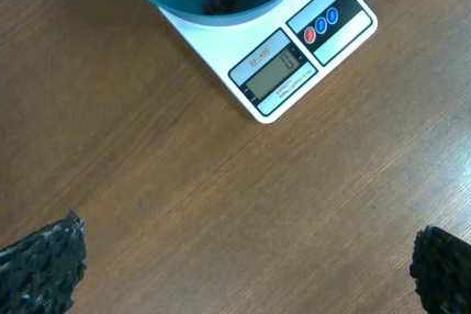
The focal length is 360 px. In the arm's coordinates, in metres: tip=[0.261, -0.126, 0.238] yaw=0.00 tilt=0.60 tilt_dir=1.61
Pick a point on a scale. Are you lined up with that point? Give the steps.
Scale: pixel (270, 55)
Where the gripper would land if lowered straight down: (261, 188)
Error right in the image ≈ 0.009 m
Error up in the image ≈ 0.124 m
Image right, in the arm's axes = (cos(yaw), sin(yaw)) = (cos(0.00), sin(0.00)) = (1.000, 0.000)
Image up, in the arm's axes = (-sin(yaw), cos(yaw)) = (0.000, 1.000)
Move = error right · image right + error up · image up = 0.009 · (1.000, 0.000) + 0.124 · (0.000, 1.000) = (0.009, 0.124) m
Target = tip + move = (0.261, -0.126) + (0.009, 0.124) = (0.270, -0.002) m
Length of the move = √(0.009² + 0.124²) = 0.124 m
Lined up (within 0.02 m)? 0.124 ≥ 0.02, so no
